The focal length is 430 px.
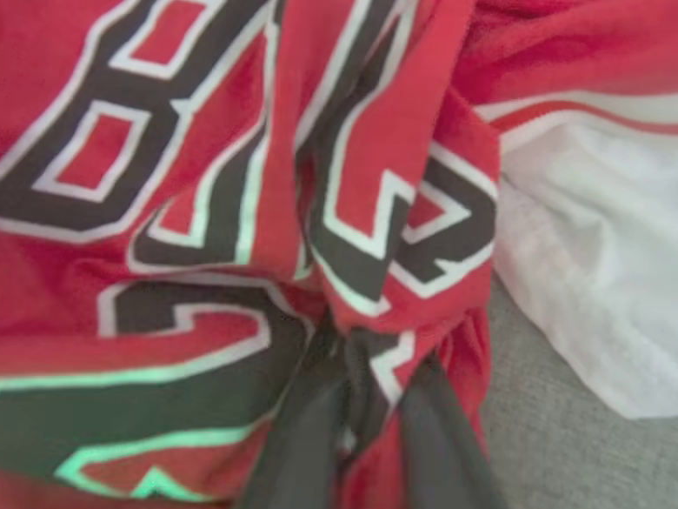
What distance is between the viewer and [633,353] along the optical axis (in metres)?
0.09

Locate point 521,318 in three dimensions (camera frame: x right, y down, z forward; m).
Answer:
(0.045, 0.016, 0.102)

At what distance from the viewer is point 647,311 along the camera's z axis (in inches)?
3.30

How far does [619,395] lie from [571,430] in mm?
14

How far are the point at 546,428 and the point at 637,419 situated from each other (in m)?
0.02

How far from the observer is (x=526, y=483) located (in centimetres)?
9.6

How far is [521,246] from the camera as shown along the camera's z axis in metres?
0.10

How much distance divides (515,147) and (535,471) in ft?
0.25

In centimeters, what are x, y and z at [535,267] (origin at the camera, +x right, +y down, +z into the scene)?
(4.7, 0.3, 9.9)

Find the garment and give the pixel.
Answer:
[109,130]

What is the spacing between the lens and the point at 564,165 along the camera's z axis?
93 mm

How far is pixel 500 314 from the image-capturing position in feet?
0.34

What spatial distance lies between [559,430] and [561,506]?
0.055 feet

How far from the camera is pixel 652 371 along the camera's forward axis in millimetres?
86

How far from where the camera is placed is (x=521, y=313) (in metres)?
0.10
